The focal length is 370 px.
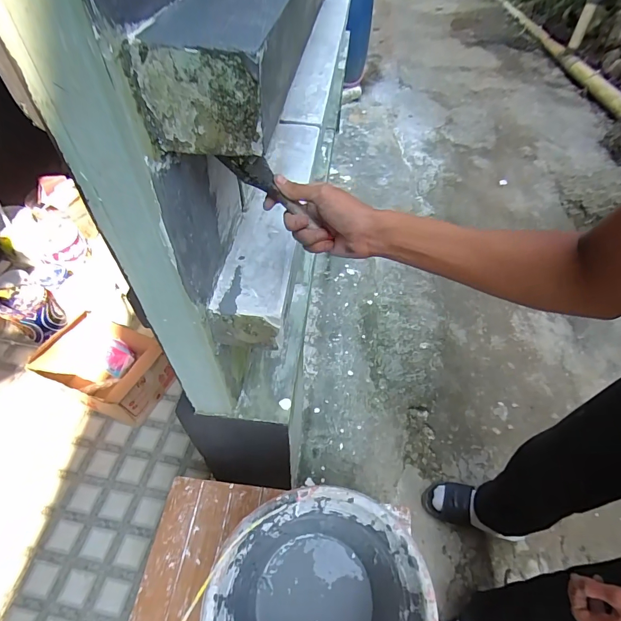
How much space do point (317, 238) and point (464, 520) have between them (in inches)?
41.19

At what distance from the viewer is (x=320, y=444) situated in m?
1.171

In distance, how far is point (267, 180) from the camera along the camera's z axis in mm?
418

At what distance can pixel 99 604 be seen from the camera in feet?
3.096

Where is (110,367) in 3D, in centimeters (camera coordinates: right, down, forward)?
(-70.7, 20.5, 132.4)

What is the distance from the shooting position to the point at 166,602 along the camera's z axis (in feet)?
1.953

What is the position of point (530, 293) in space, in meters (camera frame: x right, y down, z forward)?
(0.238, -0.018, 0.396)

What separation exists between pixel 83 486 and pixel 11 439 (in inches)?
12.67

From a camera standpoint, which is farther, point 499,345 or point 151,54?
point 499,345

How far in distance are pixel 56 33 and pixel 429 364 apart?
4.507ft

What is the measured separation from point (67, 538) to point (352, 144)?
2517mm

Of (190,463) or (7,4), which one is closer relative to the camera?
(7,4)

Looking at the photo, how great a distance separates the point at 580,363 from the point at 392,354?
2.397 ft

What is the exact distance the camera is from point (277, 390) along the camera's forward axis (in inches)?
27.75

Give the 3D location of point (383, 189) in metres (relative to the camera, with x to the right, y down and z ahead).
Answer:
(0.440, -0.722, 2.227)

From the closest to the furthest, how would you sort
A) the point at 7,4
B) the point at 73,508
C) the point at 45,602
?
the point at 7,4 → the point at 45,602 → the point at 73,508

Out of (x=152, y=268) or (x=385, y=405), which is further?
(x=385, y=405)

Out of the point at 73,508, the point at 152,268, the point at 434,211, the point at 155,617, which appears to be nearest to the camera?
the point at 152,268

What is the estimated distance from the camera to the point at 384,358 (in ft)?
4.645

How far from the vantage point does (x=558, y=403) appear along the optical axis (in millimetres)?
1335

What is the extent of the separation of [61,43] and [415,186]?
2.227 metres

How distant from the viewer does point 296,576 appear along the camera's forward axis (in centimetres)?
61.3

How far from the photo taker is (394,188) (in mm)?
2243
